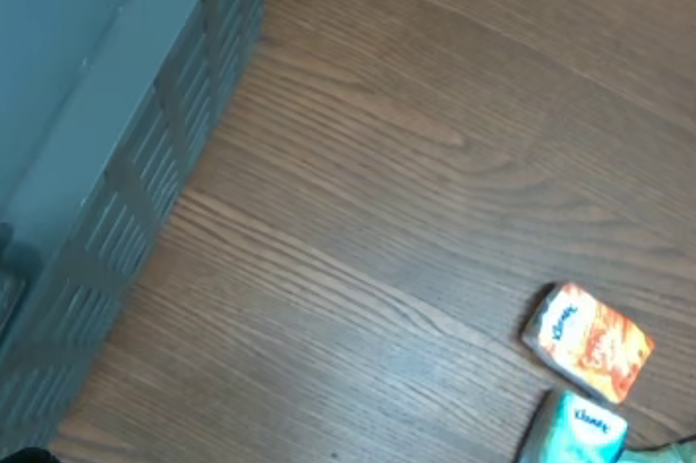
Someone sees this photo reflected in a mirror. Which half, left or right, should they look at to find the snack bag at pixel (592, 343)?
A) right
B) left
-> B)
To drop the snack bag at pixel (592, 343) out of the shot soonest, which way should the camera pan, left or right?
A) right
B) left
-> B)
